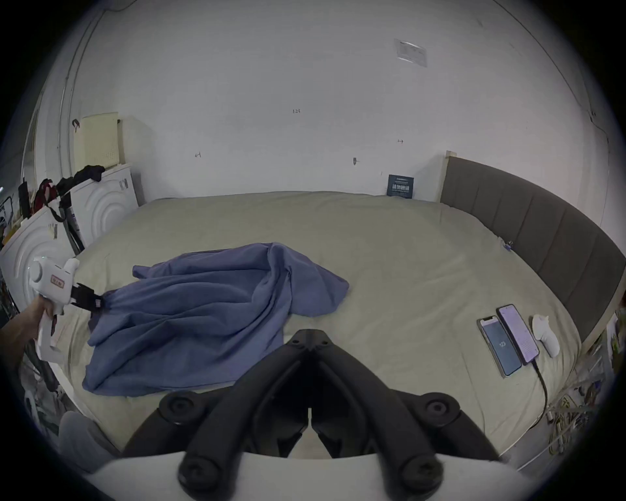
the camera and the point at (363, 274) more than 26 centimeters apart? yes
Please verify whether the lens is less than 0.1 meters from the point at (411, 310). no
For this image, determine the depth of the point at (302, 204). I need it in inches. 31.4
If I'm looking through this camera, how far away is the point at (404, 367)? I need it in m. 0.223
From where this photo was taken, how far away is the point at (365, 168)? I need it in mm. 998
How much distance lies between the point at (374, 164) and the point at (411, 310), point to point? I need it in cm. 93.5
